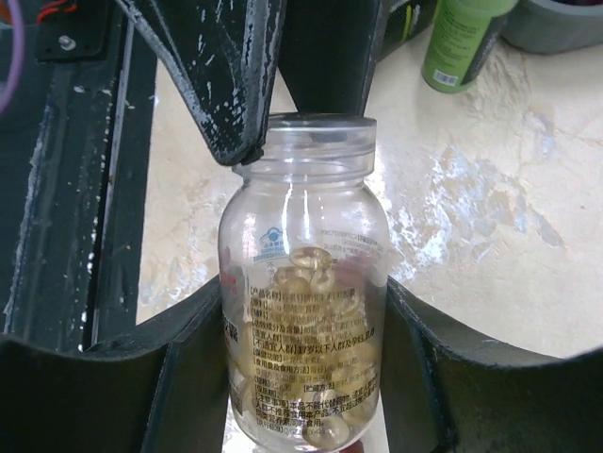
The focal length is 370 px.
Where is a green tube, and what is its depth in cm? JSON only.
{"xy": [467, 27], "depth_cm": 26.1}
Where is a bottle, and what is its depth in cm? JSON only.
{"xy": [304, 231], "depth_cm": 9.2}
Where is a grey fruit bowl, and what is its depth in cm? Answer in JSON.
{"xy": [541, 25], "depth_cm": 29.1}
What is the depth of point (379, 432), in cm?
25.7
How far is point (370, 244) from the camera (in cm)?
9.8
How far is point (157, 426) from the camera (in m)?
0.065
